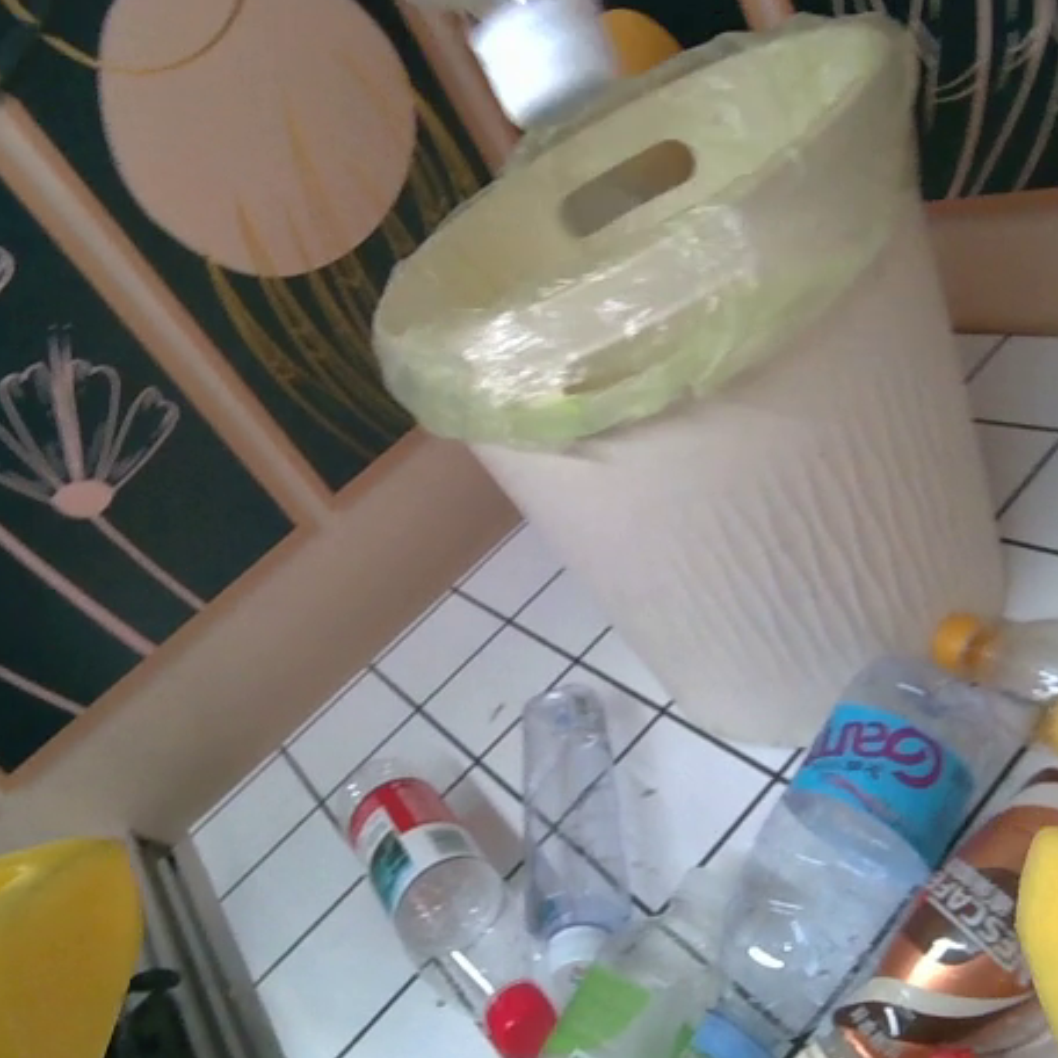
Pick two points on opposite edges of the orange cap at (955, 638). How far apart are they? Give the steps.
Physical span ≈ 3.0 cm
Edge pixels: (942, 665), (969, 613)
Span in pixels = √((969 − 942)² + (665 − 613)²) = 59 px
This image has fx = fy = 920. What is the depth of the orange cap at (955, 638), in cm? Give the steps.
Distance from the camera = focal length × physical span / span in pixels = 920 × 3.0 / 59 = 46.8 cm
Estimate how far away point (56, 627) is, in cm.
73.3
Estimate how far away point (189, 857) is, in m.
0.724
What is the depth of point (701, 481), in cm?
38.2
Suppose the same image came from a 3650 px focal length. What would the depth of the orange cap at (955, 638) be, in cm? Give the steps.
Distance from the camera = focal length × physical span / span in pixels = 3650 × 3.0 / 59 = 185.6 cm
